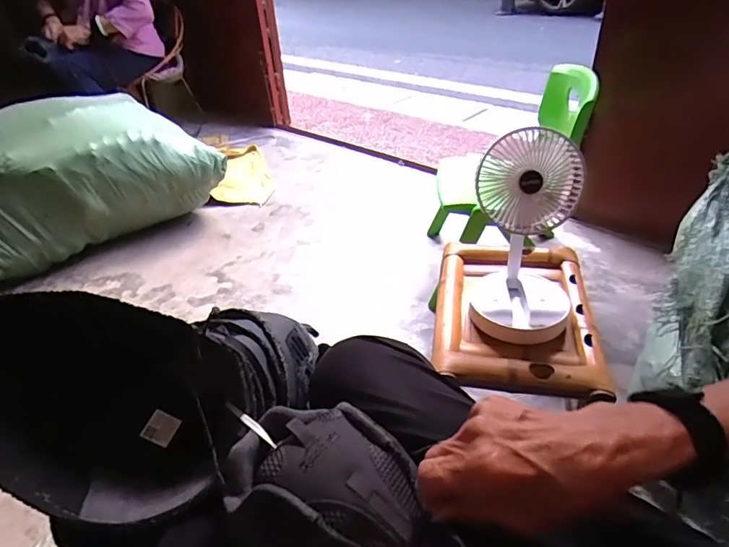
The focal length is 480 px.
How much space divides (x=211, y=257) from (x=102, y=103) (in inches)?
24.63

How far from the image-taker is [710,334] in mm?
553

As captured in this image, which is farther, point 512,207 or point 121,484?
point 512,207

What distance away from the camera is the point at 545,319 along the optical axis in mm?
803

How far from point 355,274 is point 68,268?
0.879 metres

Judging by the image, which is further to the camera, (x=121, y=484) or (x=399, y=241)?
(x=399, y=241)

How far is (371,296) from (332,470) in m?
0.964

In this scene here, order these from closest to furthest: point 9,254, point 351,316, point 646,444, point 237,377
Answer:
point 646,444 < point 237,377 < point 351,316 < point 9,254

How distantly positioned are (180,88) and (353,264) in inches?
67.49

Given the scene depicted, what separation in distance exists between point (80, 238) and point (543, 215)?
1.373m

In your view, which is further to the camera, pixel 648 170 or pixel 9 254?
pixel 648 170

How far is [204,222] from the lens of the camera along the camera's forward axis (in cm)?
171.3

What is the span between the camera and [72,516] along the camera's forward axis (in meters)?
0.366

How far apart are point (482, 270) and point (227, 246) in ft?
3.035

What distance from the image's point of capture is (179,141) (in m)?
1.552

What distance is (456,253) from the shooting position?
99.9 cm

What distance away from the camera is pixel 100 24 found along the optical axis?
1.951 meters

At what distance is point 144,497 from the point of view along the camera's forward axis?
1.340 feet

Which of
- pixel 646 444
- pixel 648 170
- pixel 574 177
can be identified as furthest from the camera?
pixel 648 170

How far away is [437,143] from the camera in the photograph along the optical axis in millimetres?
2395

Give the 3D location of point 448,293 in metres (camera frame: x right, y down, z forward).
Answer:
(0.155, 0.037, 0.882)

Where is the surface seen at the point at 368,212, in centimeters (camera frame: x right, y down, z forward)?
(1.4, -21.9, 171.4)

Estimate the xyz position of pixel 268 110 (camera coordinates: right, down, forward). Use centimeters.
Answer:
(-48.6, -82.6, 244.4)
